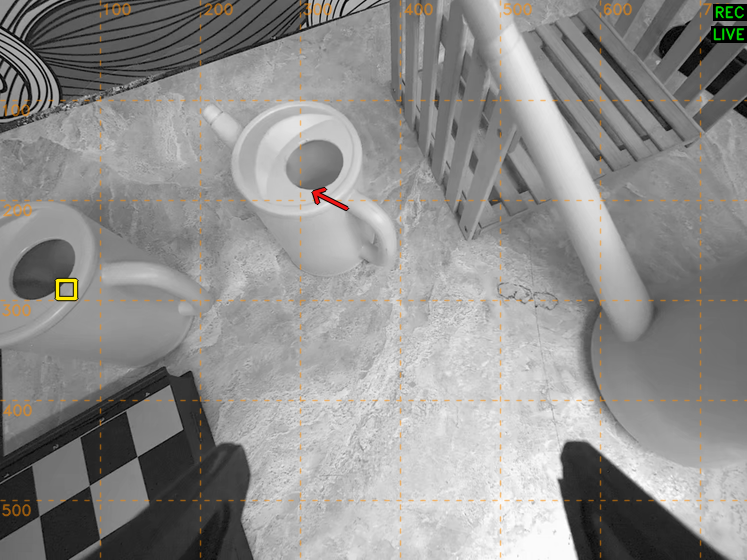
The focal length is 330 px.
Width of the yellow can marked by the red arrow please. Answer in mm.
Approx. 83mm
